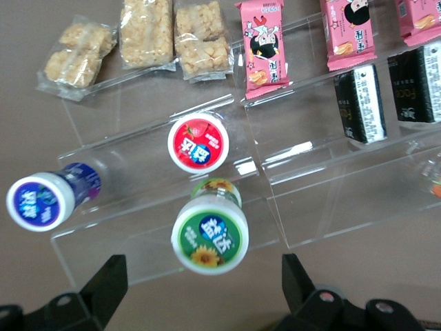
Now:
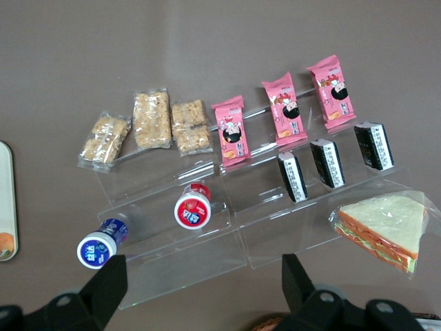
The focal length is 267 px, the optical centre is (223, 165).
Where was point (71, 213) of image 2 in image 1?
[32, 162]
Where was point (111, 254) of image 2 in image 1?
[63, 210]
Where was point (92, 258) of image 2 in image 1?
[32, 214]
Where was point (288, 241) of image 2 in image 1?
[327, 218]
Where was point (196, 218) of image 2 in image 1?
[204, 154]
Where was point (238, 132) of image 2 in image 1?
[274, 42]
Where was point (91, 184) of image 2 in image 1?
[60, 123]
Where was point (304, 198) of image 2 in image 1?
[381, 138]
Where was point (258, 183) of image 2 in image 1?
[291, 134]
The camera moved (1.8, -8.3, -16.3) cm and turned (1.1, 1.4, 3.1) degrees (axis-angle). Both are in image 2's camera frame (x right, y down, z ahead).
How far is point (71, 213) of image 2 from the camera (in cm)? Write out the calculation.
Same point in image 1: (32, 162)
Lens distortion: small
Corrected for the turn = (32, 162) rotated by (-1.1, -1.4, -3.1) degrees = (22, 178)
Disparity in x = 22 − 71 = -49 px
Pixels from centre = 22 − 223 = -201 px
Depth = (focal length × move right − pixels from centre × move ahead) / disparity = (267 × 1.8 − (-201) × (-16.3)) / (-49) = (480.6 − 3276.3) / (-49) = -2795.7 / (-49) = 57.1 cm
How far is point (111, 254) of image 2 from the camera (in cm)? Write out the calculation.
Same point in image 1: (63, 210)
Lens distortion: small
Corrected for the turn = (63, 210) rotated by (-1.1, -1.4, -3.1) degrees = (56, 225)
Disparity in x = 56 − 111 = -55 px
Pixels from centre = 56 − 223 = -167 px
Depth = (focal length × move right − pixels from centre × move ahead) / disparity = (267 × 1.8 − (-167) × (-16.3)) / (-55) = (480.6 − 2722.1) / (-55) = -2241.5 / (-55) = 40.8 cm
